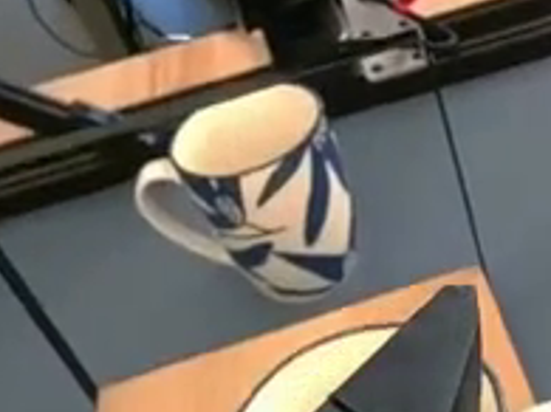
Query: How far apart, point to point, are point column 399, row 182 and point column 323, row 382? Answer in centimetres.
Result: It comes to 32.1 centimetres.
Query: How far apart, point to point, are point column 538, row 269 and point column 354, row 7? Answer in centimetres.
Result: It comes to 27.4 centimetres.
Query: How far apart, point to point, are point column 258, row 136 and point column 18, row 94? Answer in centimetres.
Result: It comes to 24.0 centimetres.
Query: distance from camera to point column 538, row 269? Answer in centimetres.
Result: The camera is 49.7 centimetres from point column 538, row 269.
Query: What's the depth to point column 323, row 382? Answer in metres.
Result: 0.290 metres or so.
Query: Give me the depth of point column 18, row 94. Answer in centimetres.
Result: That's 66.9 centimetres.
